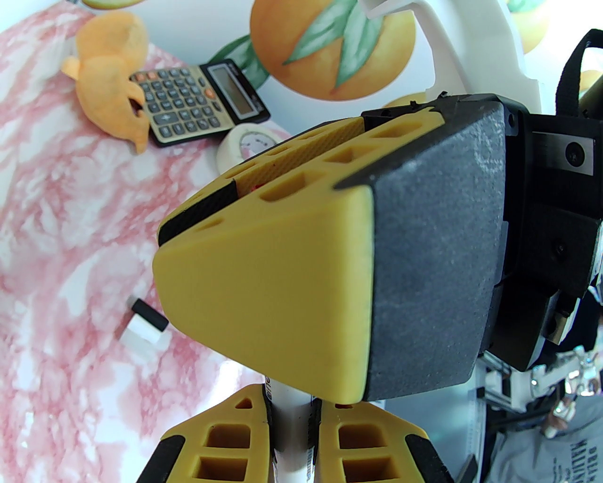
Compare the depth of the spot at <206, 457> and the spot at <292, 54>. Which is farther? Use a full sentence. Of the spot at <206, 457> and the spot at <292, 54>, the more distant from the viewpoint is the spot at <292, 54>.
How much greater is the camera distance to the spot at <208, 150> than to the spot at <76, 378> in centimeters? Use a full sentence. Taking the spot at <76, 378> as the reference, the spot at <208, 150> is farther away by 20.5 cm.
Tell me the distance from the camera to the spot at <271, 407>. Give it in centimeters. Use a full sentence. The range from the camera to the spot at <271, 407> is 7.5 cm.
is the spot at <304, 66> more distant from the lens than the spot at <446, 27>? Yep
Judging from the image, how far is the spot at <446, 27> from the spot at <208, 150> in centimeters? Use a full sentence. Going straight from the spot at <446, 27> to the spot at <208, 150> covers 37.9 cm.
